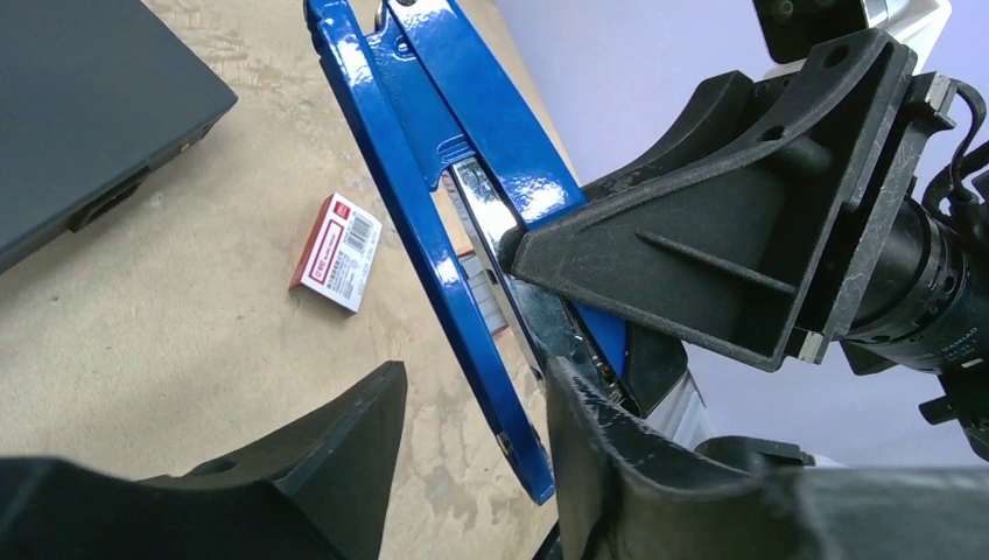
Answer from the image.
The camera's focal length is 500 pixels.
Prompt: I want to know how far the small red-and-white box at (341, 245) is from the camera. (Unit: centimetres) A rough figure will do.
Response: around 29 cm

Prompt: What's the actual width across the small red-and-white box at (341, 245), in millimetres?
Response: around 39 mm

